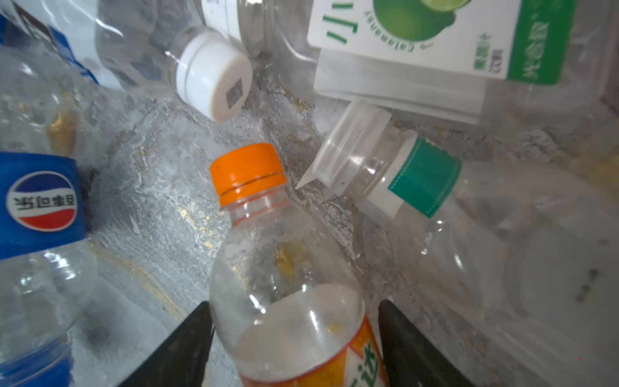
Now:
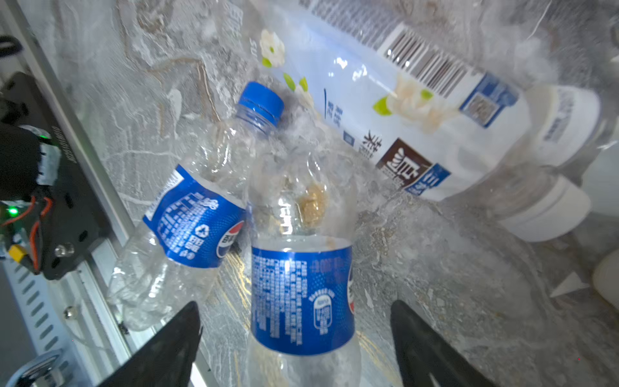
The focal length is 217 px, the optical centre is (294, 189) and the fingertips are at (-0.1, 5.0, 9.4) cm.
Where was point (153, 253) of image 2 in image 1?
out of view
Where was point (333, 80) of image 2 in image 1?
out of view
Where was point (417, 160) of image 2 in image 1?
[40, 27]
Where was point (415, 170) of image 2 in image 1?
[51, 43]
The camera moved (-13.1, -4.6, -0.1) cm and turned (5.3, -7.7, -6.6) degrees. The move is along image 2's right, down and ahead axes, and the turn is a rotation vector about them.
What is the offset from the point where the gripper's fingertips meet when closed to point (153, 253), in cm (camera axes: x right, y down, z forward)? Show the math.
Match in image 1: out of view, so can't triangulate
Depth by eye ≈ 12.6 cm
Right of the camera ≈ -8.2 cm
Down from the camera ≈ 3.5 cm
From the fingertips = (right, down, depth) − fingertips = (-8.2, 3.5, 12.6) − (-0.1, 5.0, 9.4) = (-8.1, -1.5, 3.2) cm
Between the fingers? no
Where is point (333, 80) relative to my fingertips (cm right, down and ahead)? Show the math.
Match in image 1: out of view, so can't triangulate
Depth by eye ≈ 10.5 cm
Right of the camera ≈ 1.9 cm
Down from the camera ≈ -5.0 cm
From the fingertips = (right, down, depth) − fingertips = (1.9, -5.0, 10.5) − (-0.1, 5.0, 9.4) = (2.0, -10.0, 1.1) cm
Between the fingers? no
